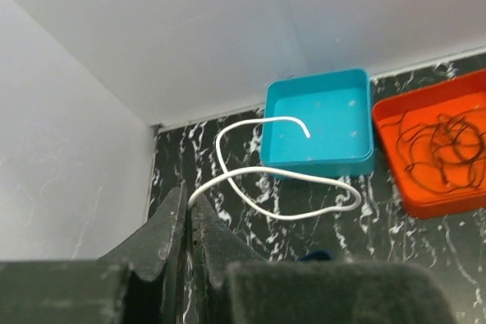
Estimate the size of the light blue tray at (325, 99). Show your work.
True span ~ 19.2 cm
Edge pixels: (262, 128), (371, 121)
Span in pixels = sqrt((371 - 262)**2 + (128 - 121)**2) = 109 px
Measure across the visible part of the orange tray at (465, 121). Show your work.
True span ~ 19.6 cm
Edge pixels: (448, 80), (485, 206)
Span in pixels = sqrt((485 - 448)**2 + (206 - 80)**2) = 131 px
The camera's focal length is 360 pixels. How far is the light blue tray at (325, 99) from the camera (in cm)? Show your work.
Distance = focal length * true span / span in pixels = 360 * 19.2 / 109 = 63.4 cm
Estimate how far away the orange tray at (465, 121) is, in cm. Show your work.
Distance = focal length * true span / span in pixels = 360 * 19.6 / 131 = 53.9 cm
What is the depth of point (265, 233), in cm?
61.7
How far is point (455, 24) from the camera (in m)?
0.583
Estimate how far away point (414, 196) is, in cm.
53.1
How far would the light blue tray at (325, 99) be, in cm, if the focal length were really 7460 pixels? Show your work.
Distance = focal length * true span / span in pixels = 7460 * 19.2 / 109 = 1314.1 cm
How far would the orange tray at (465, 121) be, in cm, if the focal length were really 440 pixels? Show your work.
Distance = focal length * true span / span in pixels = 440 * 19.6 / 131 = 65.8 cm
